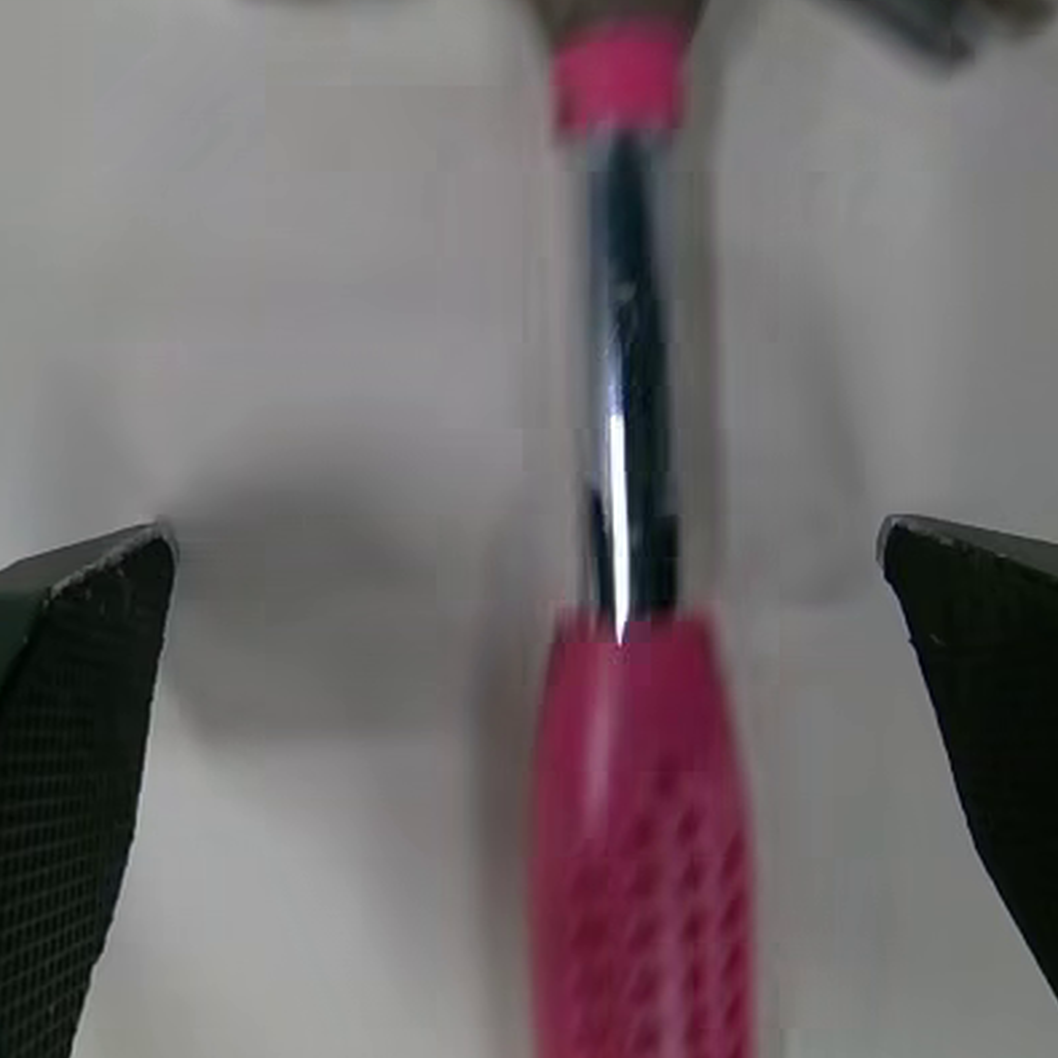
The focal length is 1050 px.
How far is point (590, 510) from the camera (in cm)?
9.8
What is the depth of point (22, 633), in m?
0.068
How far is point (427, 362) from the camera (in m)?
0.101
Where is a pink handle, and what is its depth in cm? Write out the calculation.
Location: (641, 847)
Endpoints: (534, 865), (748, 865)
Apparent span = 748 - 534 = 214 px
Physical span ≈ 1.9 cm
Depth = focal length · physical span / apparent span = 1050 · 1.9 / 214 = 9.3 cm
